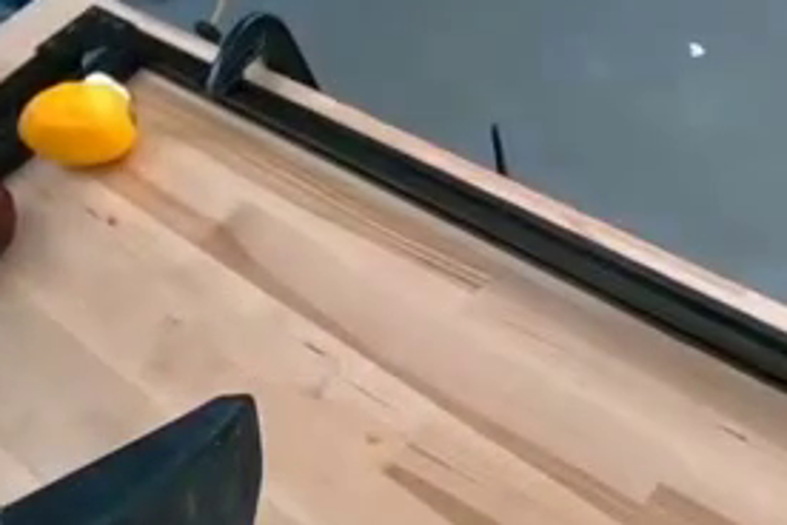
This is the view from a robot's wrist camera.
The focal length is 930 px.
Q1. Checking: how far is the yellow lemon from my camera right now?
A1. The yellow lemon has a depth from the camera of 62.2 cm.

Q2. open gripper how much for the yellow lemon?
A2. Side to side, the width of the yellow lemon is about 7.5 cm.

